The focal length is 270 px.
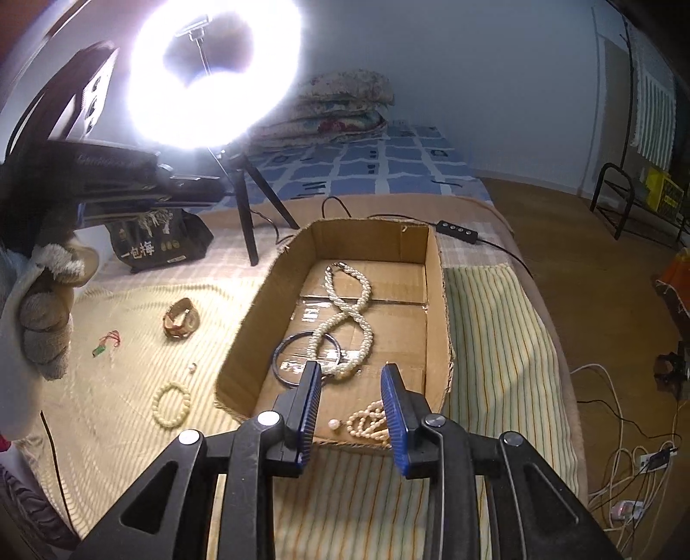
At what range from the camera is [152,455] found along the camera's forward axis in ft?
0.639

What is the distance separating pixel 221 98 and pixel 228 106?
0.019 m

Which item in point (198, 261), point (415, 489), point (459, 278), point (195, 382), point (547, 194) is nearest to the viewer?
point (415, 489)

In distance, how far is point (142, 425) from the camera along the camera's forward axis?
0.219 meters

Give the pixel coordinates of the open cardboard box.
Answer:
(435,301)

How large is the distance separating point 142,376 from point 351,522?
311 mm

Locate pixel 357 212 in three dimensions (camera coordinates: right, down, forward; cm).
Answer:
(2.0, -16.2, 48.0)

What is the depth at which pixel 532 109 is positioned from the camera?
98.4cm

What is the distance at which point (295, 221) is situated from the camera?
48.6cm

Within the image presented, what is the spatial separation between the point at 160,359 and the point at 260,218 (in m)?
0.346

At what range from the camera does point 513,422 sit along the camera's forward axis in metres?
0.192

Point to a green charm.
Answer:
(105, 342)

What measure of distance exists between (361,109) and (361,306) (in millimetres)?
931

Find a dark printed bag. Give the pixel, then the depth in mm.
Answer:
(150, 245), 416 mm

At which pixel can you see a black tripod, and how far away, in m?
(245, 218), 0.389 m

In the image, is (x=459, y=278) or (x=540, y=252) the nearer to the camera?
(x=459, y=278)

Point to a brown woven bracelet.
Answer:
(181, 318)

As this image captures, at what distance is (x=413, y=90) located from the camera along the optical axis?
3.648 feet

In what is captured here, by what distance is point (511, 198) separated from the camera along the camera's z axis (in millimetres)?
1204

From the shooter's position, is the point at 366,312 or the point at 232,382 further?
the point at 366,312

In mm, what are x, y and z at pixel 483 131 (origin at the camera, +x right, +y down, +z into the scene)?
(817, -1007, 1199)

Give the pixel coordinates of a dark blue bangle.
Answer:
(281, 357)

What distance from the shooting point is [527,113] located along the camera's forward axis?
3.335ft
